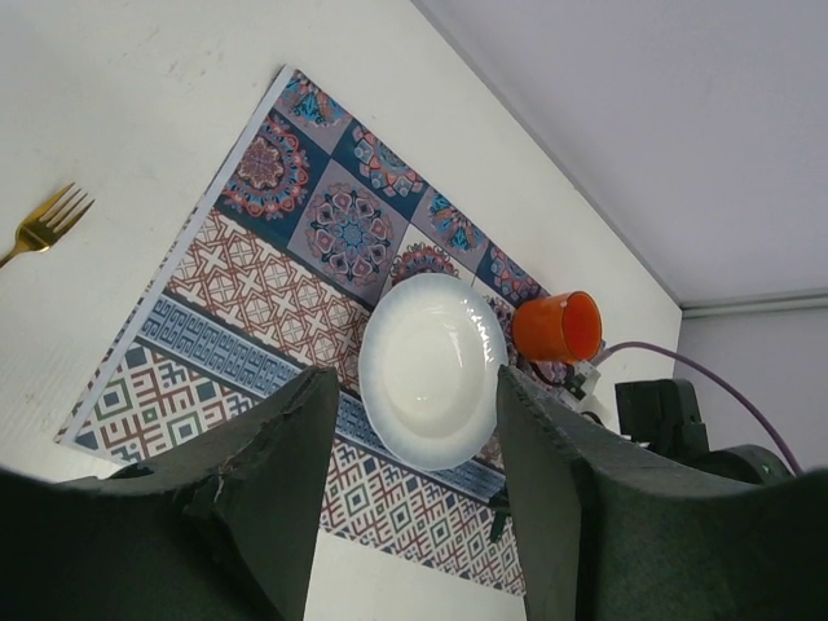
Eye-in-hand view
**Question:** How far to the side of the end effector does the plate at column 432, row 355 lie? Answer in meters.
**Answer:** right by 0.017m

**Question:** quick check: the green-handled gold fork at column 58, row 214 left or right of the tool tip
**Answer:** left

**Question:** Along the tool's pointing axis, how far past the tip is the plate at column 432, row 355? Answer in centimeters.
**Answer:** 25.3cm

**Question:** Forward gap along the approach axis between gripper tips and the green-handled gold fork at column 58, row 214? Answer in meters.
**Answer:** 0.213m

